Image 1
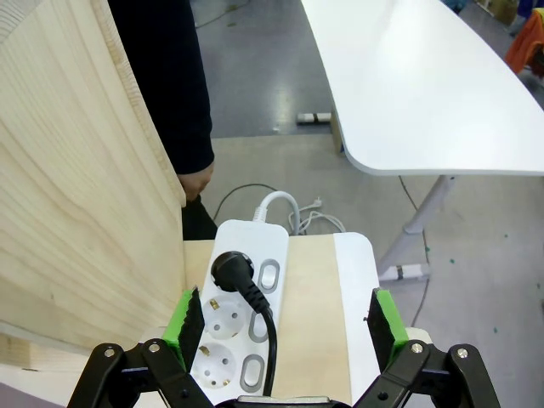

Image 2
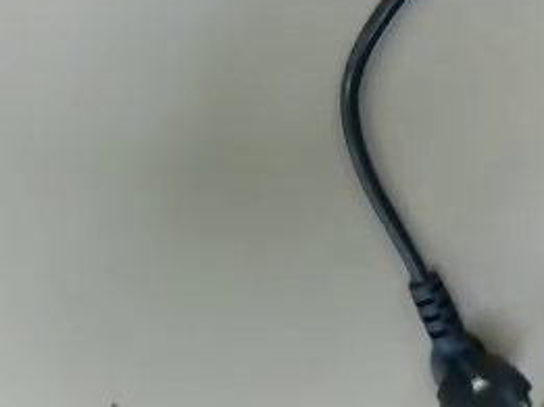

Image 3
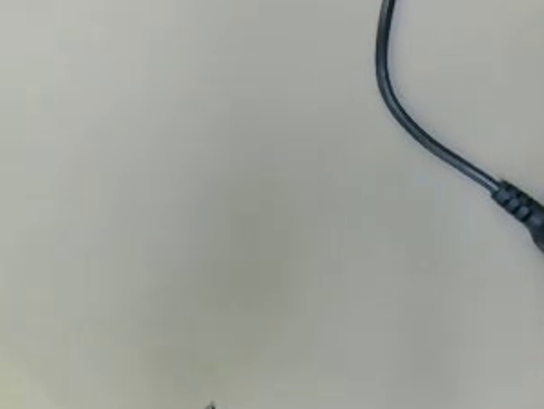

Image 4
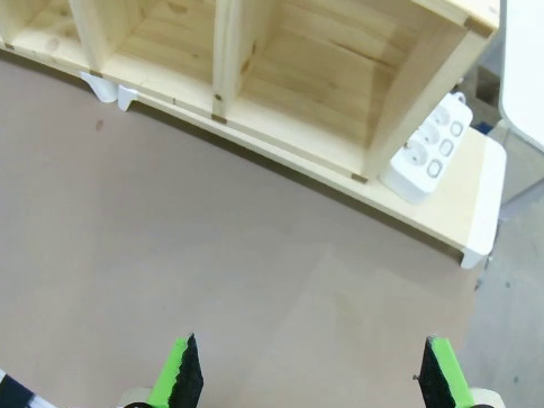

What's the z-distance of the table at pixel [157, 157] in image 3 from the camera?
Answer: 34 cm
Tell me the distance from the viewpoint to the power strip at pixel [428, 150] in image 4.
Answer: 50 cm
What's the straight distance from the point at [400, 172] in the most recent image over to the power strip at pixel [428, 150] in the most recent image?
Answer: 6 cm
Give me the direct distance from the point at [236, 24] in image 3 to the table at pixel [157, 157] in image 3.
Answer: 8 cm
